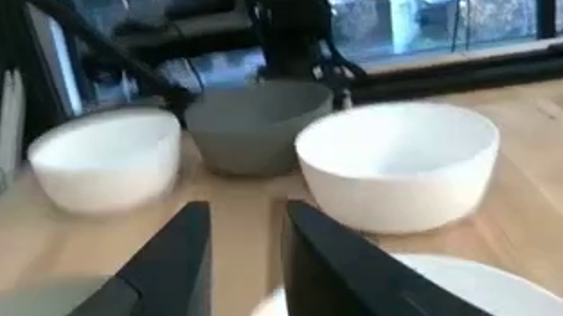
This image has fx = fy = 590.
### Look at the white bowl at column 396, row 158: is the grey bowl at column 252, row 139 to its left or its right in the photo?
left

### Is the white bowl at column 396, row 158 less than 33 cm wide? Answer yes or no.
yes

